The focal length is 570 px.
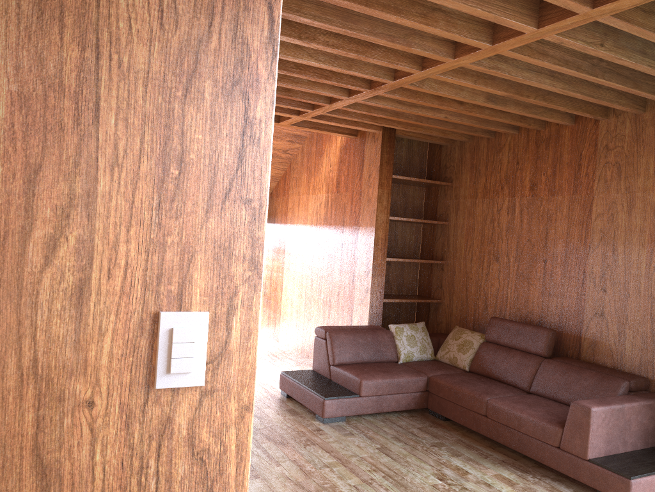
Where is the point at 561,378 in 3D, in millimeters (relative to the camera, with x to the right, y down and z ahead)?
(1533, 884, 3873)

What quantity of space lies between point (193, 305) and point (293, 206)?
18.9 ft

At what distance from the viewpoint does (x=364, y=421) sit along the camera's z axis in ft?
13.5

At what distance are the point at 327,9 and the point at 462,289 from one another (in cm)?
328

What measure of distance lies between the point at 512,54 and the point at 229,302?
7.87 feet

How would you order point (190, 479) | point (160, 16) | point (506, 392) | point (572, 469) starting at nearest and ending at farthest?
1. point (160, 16)
2. point (190, 479)
3. point (572, 469)
4. point (506, 392)

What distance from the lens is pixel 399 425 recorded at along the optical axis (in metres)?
4.07

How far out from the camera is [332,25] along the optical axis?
8.69 ft

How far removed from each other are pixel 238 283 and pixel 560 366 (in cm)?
351

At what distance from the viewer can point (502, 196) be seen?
16.1ft

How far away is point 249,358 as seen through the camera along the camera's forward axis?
100cm

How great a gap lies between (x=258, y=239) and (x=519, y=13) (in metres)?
2.00

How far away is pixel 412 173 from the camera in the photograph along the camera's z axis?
5.78 meters

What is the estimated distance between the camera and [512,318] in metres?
4.73

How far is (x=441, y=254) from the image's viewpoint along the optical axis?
219 inches

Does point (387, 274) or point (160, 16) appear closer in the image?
point (160, 16)

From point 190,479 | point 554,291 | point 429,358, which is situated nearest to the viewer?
point 190,479

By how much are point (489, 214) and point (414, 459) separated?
7.89 ft

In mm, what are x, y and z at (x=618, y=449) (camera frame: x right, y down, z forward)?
(1631, 1155, 3279)

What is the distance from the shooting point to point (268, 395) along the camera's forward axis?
4591 mm

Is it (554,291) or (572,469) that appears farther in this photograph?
(554,291)

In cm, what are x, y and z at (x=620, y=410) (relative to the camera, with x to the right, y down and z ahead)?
(163, 93, 327)

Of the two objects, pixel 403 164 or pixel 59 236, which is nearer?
pixel 59 236
